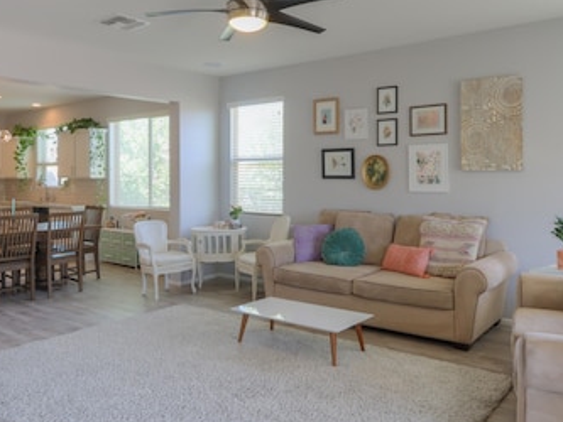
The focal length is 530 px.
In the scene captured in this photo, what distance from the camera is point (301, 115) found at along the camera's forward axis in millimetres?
6196

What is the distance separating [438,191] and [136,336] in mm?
3109

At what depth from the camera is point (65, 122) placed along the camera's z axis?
8.95m

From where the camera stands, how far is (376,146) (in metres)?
5.65

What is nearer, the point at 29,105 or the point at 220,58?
the point at 220,58

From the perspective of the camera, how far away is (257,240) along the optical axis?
644cm

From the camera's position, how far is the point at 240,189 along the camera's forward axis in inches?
270

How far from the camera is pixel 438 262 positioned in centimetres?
473

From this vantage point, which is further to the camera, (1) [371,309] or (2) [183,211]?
(2) [183,211]

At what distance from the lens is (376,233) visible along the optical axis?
535 cm

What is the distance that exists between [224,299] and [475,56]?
136 inches

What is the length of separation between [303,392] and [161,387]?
880 millimetres

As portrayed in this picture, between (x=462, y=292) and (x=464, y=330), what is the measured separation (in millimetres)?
279

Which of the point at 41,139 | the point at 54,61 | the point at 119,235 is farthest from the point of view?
the point at 41,139

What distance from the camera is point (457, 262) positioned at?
4655mm

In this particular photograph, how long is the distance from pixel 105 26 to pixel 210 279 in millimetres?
3437

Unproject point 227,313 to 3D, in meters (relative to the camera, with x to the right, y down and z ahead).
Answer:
(-0.53, 0.99, 5.15)

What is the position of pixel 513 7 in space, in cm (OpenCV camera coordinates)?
(181, -161, 433)

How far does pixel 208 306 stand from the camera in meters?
5.43

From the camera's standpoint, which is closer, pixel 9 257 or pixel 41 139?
pixel 9 257

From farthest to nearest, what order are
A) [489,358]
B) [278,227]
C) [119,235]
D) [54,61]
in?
[119,235], [278,227], [54,61], [489,358]

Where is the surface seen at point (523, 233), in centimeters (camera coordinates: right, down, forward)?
(211, 20, 487)

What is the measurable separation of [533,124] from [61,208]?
6.55 meters
